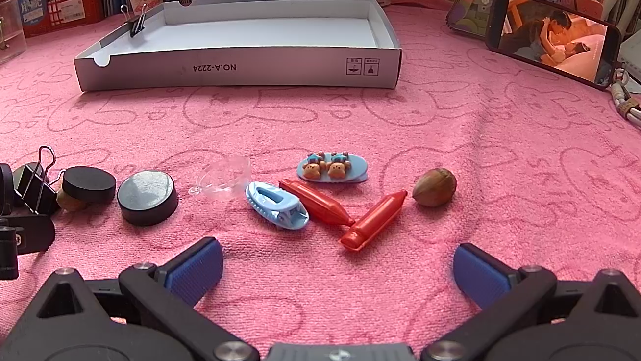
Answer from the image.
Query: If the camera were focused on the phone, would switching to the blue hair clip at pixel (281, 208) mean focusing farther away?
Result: no
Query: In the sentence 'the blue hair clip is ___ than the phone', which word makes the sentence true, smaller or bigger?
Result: smaller
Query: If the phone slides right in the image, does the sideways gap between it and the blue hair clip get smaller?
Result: no
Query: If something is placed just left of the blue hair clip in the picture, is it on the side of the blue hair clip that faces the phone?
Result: no
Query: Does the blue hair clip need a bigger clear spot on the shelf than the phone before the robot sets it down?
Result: no
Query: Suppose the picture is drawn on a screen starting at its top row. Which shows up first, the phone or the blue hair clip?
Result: the phone
